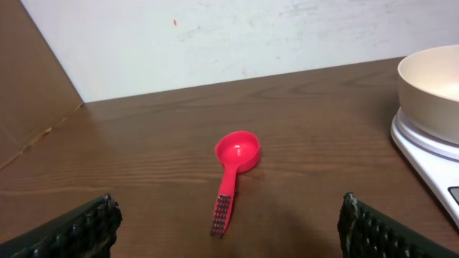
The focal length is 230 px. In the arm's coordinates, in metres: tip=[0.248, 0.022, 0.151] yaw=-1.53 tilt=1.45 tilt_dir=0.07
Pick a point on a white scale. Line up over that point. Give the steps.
White scale: at (427, 155)
Where the gripper would land: below the picture
Error right in the picture ~ 0.206 m
Error up in the picture ~ 0.148 m
Picture right, in the arm's axes = (cos(yaw), sin(yaw)) = (cos(-1.53), sin(-1.53)) = (0.041, -0.999)
Picture up, in the arm's axes = (-sin(yaw), cos(yaw)) = (0.999, 0.041)
Move = error right * picture right + error up * picture up = 0.206 * (0.041, -0.999) + 0.148 * (0.999, 0.041) = (0.156, -0.200) m
Target = tip + move = (0.248, 0.022) + (0.156, -0.200) = (0.404, -0.178) m
Length of the move = sqrt(0.156**2 + (-0.200)**2) = 0.254 m
Lined up already (within 0.02 m)? 0.254 >= 0.02, so no
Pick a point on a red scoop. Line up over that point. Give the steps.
Red scoop: at (237, 155)
Where the gripper would land: below the picture
Error right in the picture ~ -0.020 m
Error up in the picture ~ 0.212 m
Picture right, in the arm's axes = (cos(yaw), sin(yaw)) = (cos(-1.53), sin(-1.53)) = (0.041, -0.999)
Picture up, in the arm's axes = (-sin(yaw), cos(yaw)) = (0.999, 0.041)
Move = error right * picture right + error up * picture up = -0.020 * (0.041, -0.999) + 0.212 * (0.999, 0.041) = (0.211, 0.029) m
Target = tip + move = (0.248, 0.022) + (0.211, 0.029) = (0.459, 0.051) m
Length of the move = sqrt(0.211**2 + 0.029**2) = 0.213 m
Lined up already (within 0.02 m)? 0.213 >= 0.02, so no
